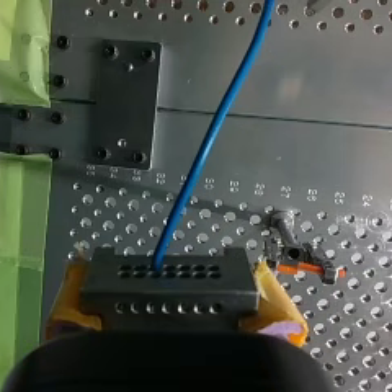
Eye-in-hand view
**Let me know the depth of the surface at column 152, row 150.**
Approximately 0.399 meters.

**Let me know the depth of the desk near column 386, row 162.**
Approximately 0.381 meters.

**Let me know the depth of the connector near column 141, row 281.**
Approximately 0.117 meters.

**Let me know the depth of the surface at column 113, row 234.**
Approximately 0.409 meters.

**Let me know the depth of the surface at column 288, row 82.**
Approximately 0.384 meters.

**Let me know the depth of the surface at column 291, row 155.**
Approximately 0.388 meters.

